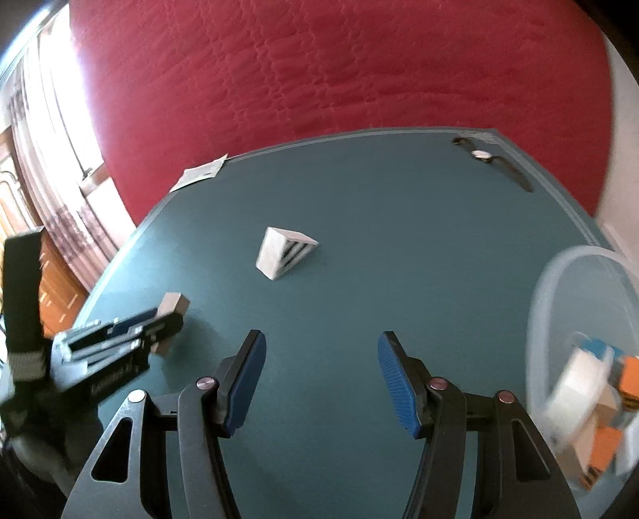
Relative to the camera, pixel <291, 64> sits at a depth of 0.37 m.
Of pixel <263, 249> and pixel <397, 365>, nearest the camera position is pixel <397, 365>.
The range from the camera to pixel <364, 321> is 0.17 m.
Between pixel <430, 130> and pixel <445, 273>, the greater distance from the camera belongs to pixel <430, 130>.
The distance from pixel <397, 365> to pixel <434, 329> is 0.08 m.
